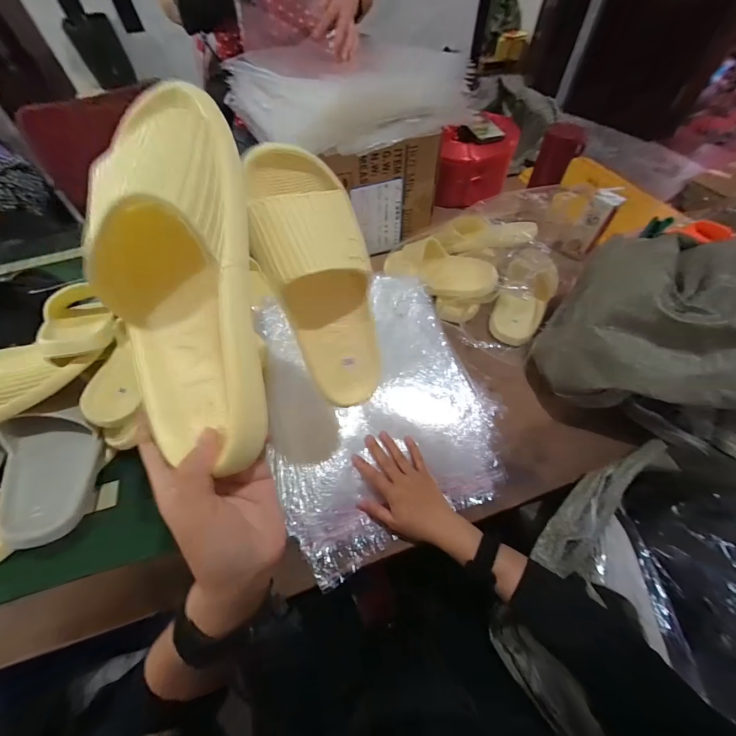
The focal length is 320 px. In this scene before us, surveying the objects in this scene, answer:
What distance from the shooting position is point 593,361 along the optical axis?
465mm

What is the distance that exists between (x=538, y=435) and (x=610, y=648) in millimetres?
263

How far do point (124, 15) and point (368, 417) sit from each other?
232.2 cm

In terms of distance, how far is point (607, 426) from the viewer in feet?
1.812

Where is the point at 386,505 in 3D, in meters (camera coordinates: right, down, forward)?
(0.026, 0.193, 0.453)

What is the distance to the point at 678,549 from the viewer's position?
40.0 cm

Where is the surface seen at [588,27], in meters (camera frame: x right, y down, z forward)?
(1.270, -1.960, 1.853)

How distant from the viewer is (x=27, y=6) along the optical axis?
141.3cm

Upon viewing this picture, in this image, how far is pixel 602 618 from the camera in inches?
13.16

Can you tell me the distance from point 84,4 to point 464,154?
6.592ft

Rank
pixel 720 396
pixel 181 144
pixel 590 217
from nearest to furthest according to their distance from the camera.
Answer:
pixel 181 144 → pixel 720 396 → pixel 590 217

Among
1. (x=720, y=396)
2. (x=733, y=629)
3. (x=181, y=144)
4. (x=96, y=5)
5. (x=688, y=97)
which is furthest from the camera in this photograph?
(x=688, y=97)

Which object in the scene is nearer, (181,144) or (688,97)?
(181,144)

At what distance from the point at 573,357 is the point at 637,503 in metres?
0.226

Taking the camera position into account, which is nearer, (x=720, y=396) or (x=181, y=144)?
(x=181, y=144)

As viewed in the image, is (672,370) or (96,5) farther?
(96,5)

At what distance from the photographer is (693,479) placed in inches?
17.17

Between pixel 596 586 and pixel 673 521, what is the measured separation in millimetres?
133

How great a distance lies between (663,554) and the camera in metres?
0.406

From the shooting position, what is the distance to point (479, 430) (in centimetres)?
49.6

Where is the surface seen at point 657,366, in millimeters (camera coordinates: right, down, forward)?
(390, -2, 432)

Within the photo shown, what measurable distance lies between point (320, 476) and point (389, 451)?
10.7 centimetres

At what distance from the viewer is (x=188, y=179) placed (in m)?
0.171
